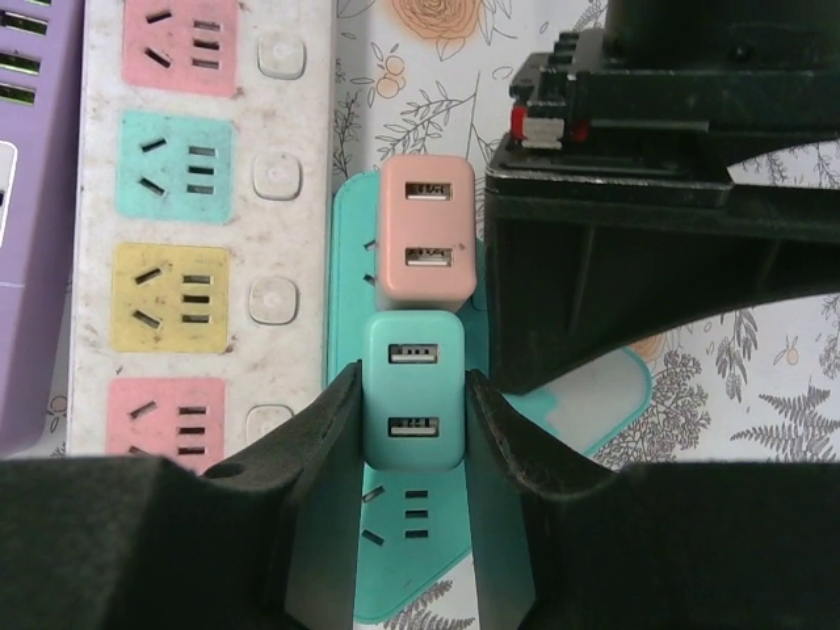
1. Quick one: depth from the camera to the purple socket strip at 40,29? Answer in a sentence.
The range from the camera to the purple socket strip at 40,29 is 15.2 cm.
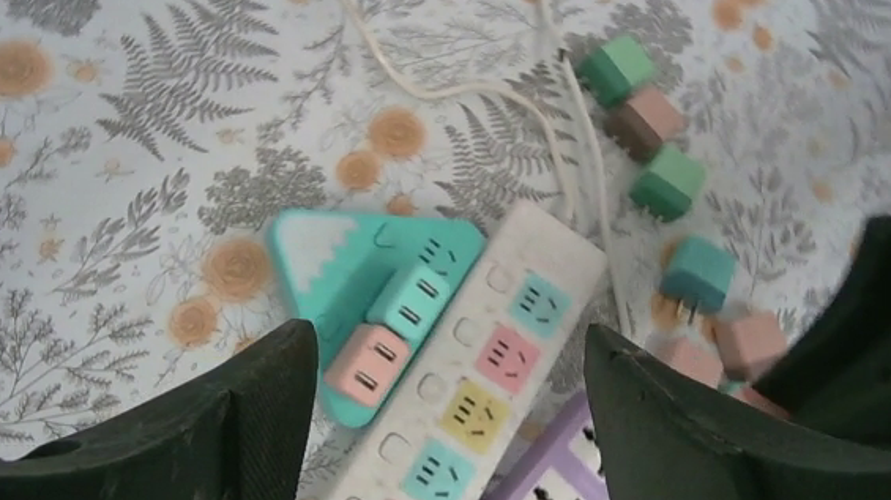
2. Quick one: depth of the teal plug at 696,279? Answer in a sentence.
The range from the camera to the teal plug at 696,279 is 44.3 cm.
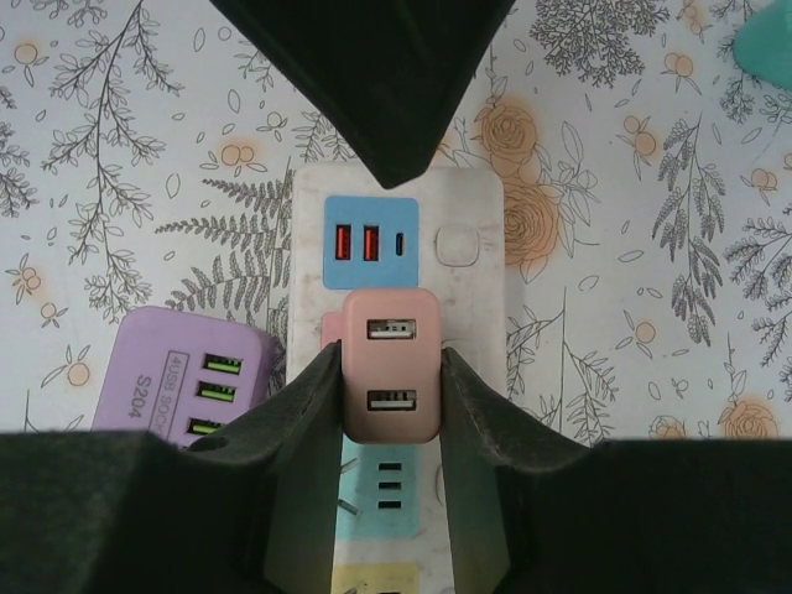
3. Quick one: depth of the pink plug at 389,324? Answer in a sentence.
The range from the camera to the pink plug at 389,324 is 12.8 cm.
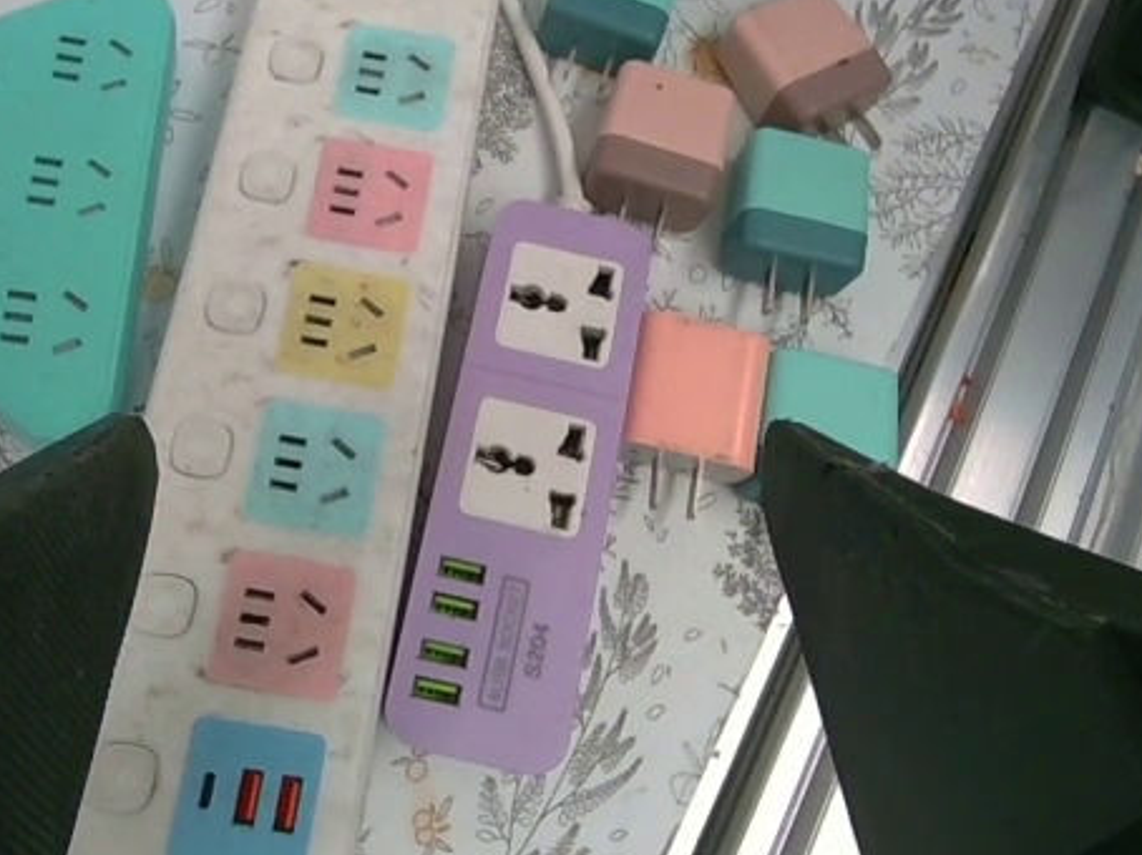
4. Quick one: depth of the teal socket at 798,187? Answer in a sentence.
The range from the camera to the teal socket at 798,187 is 31.5 cm.
